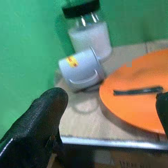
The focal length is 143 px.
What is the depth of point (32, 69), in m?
0.309
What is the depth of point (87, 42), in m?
0.365
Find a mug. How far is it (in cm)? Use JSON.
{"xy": [81, 67], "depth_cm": 30.3}
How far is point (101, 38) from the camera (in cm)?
37.5
